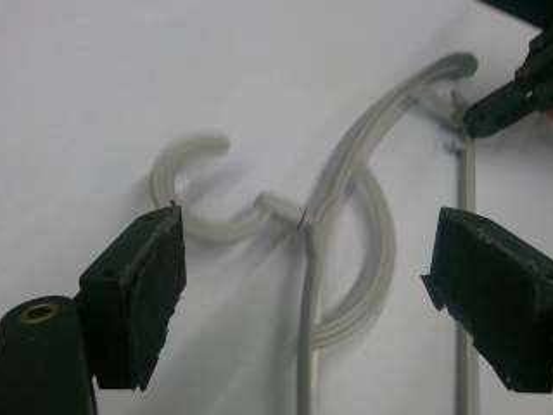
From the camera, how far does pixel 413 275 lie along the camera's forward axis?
0.717 feet

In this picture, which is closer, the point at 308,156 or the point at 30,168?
the point at 30,168

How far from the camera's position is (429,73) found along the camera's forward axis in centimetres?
31.3

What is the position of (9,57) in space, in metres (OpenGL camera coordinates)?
(-0.186, 0.104, -0.260)

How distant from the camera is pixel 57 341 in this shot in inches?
2.32

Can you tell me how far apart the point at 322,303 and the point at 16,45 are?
0.910 feet

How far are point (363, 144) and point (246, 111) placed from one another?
0.288ft

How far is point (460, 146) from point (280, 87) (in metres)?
0.143

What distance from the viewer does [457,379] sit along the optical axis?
19.0cm

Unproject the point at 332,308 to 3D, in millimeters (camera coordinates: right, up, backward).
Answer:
(30, -54, -200)

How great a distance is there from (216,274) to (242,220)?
36 mm

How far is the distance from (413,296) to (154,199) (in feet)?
0.517

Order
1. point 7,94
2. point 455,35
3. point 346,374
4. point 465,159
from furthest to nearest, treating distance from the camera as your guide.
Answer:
point 455,35, point 465,159, point 7,94, point 346,374

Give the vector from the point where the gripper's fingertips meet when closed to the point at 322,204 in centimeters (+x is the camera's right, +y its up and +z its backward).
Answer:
(1.9, 0.9, -12.1)

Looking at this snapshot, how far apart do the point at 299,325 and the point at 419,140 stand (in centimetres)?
17.3

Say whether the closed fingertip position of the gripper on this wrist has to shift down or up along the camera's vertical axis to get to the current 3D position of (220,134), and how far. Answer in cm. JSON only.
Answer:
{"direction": "up", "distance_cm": 5.7}

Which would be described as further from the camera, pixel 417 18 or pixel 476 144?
pixel 417 18

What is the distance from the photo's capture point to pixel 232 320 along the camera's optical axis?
187 millimetres

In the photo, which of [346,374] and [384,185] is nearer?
[346,374]

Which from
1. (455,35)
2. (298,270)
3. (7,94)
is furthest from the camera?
(455,35)

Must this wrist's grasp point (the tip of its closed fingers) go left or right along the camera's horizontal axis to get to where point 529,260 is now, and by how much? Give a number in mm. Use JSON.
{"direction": "right", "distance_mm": 40}

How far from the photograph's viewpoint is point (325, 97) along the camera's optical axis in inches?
11.50

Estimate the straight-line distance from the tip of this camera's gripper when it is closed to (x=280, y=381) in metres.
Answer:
0.097

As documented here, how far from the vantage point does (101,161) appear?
22.6 cm

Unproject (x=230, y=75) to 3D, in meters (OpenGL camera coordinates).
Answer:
(-0.035, 0.102, -0.289)

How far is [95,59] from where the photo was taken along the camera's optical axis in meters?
0.273

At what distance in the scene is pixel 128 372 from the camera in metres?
0.070
